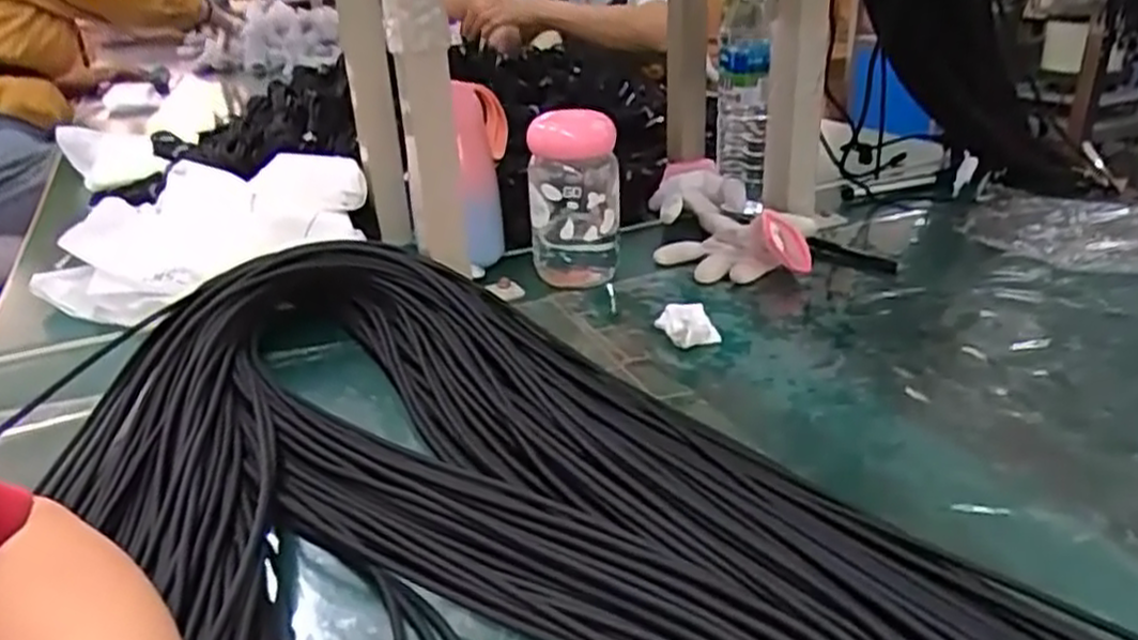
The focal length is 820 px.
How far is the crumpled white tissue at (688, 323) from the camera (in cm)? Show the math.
Opposite edges: (654, 326), (714, 326)
Physical size: about 4.2 cm
Size in pixels = 714 - 654 = 60 px
Depth = focal length * physical size / size in pixels = 820 * 4.2 / 60 = 57.4 cm
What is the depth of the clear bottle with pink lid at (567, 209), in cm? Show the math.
Opposite edges: (572, 109), (576, 289)
Physical size: about 14.2 cm
Size in pixels = sqrt((576 - 572)^2 + (289 - 109)^2) = 180 px
Depth = focal length * physical size / size in pixels = 820 * 14.2 / 180 = 64.7 cm
